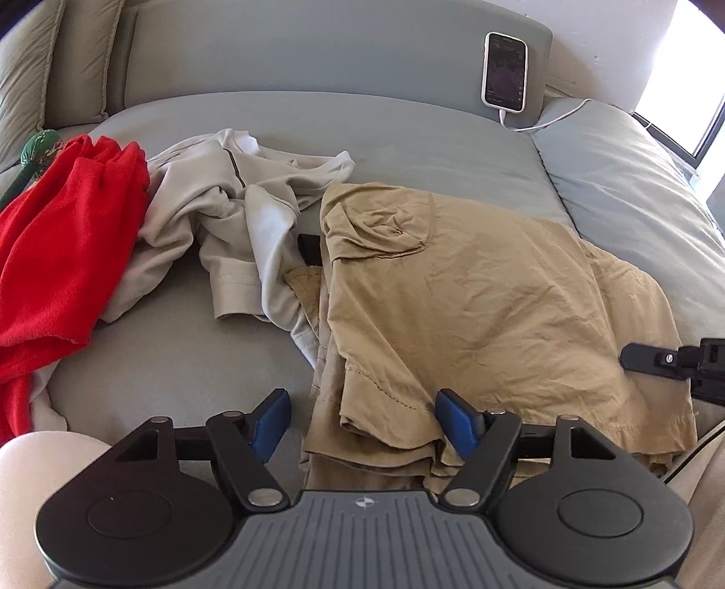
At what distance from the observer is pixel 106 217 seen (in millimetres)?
141

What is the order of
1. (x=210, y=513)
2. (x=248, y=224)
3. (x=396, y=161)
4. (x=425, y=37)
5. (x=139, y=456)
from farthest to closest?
(x=425, y=37), (x=396, y=161), (x=248, y=224), (x=139, y=456), (x=210, y=513)

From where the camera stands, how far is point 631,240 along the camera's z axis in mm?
299

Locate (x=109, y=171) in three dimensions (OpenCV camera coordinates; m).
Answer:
(-0.160, -0.091, 0.149)

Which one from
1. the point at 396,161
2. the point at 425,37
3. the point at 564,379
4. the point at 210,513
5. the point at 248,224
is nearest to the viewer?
the point at 210,513

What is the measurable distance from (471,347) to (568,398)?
58mm

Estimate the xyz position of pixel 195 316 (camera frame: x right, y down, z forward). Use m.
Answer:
(-0.101, -0.001, 0.181)

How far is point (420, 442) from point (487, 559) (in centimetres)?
8.2

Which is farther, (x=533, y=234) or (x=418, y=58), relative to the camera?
(x=418, y=58)

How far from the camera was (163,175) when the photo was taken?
6.80 inches

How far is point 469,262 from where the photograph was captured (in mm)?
176

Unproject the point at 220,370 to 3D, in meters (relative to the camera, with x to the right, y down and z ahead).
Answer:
(-0.078, 0.029, 0.168)

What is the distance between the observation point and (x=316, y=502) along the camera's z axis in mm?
58

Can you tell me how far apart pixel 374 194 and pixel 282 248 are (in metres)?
0.07

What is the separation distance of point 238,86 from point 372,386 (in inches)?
25.18

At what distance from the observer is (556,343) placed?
0.16 meters

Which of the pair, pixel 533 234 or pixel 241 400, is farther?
pixel 533 234

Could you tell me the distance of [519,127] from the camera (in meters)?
0.50

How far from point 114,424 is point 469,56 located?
27.47 inches

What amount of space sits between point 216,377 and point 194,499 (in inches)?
4.72

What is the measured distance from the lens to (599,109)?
1.511ft

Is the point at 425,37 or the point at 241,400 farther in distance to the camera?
the point at 425,37

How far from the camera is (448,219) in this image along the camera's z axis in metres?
0.19
